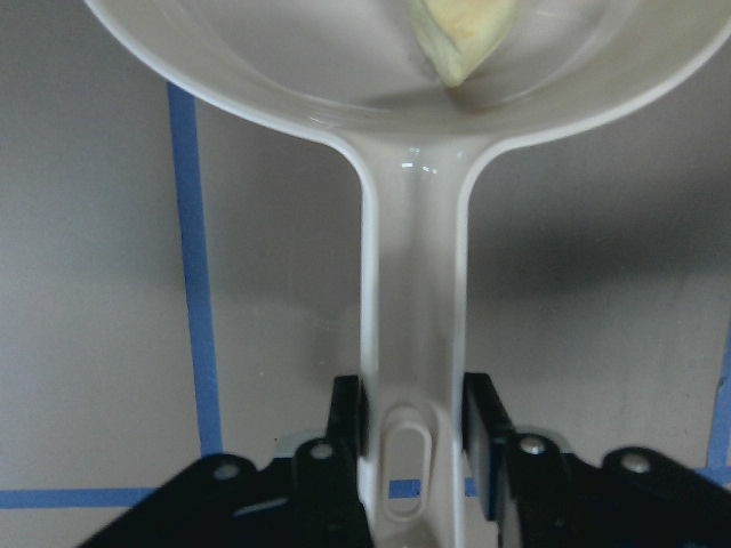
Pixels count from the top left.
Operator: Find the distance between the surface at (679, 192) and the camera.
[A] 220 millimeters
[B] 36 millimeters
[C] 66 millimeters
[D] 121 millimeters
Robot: [A] 220 millimeters
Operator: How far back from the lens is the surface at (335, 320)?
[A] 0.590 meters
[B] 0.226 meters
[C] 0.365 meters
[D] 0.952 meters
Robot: [B] 0.226 meters
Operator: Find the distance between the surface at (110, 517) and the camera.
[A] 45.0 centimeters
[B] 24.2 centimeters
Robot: [B] 24.2 centimeters
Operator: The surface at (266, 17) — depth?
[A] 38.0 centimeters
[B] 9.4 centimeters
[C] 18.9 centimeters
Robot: [C] 18.9 centimeters
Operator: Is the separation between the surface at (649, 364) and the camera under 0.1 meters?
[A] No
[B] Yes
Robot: [A] No
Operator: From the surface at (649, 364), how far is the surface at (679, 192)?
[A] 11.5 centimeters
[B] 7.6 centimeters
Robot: [B] 7.6 centimeters
